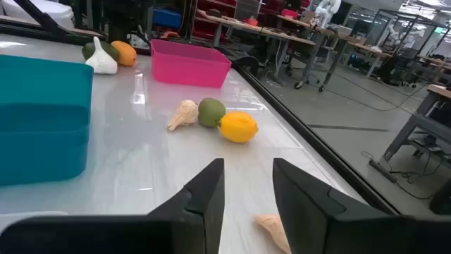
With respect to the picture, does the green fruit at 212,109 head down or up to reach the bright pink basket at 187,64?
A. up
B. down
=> A
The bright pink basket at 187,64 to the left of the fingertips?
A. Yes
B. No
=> A
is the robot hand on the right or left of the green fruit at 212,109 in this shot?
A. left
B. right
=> B
